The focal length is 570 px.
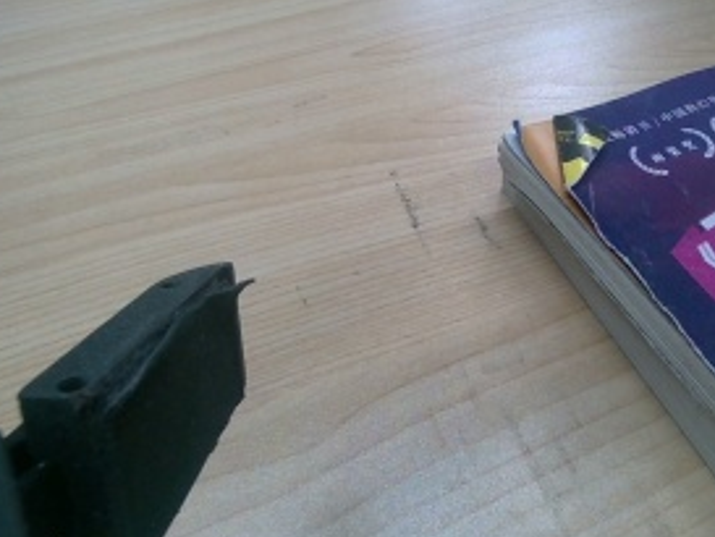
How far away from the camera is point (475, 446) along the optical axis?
146mm

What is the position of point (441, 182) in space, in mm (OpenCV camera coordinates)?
(31, -31, 204)

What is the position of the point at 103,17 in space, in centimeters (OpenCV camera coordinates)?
(-12.6, -12.7, 30.1)

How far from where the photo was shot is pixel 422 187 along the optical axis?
20.4cm

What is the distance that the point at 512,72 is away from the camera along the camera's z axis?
240 mm

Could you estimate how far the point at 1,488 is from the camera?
0.197 feet

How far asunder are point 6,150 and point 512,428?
0.221 meters

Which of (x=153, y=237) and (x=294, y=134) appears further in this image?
(x=294, y=134)

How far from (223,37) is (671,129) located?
207mm

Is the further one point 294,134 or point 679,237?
point 294,134

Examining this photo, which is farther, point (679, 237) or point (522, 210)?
point (522, 210)

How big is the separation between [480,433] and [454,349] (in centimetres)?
2.6

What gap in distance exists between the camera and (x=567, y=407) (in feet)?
0.487

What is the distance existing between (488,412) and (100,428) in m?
0.107

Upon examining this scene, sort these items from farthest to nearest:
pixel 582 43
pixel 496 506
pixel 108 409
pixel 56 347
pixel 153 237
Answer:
pixel 582 43
pixel 153 237
pixel 56 347
pixel 496 506
pixel 108 409

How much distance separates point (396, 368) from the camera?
163 mm

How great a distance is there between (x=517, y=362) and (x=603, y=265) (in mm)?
37

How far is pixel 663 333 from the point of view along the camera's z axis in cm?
13.1

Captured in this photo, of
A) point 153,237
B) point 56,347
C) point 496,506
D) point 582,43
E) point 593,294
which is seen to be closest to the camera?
point 496,506

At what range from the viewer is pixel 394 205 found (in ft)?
0.656

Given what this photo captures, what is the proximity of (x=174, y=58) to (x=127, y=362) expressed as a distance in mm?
231

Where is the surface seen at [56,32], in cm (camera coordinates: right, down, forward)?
(-14.6, -11.6, 29.5)

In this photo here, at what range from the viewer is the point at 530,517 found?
5.26 inches
